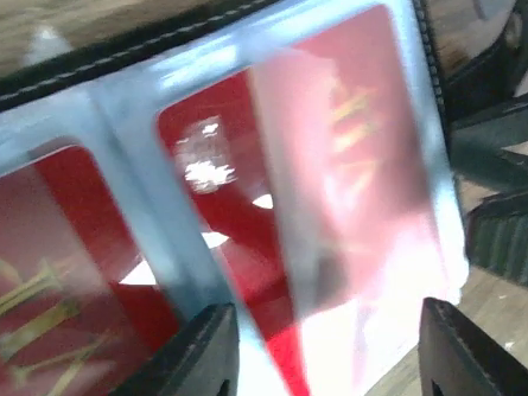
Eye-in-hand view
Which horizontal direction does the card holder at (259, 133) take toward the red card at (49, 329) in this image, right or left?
left

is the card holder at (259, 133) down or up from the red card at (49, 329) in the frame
up

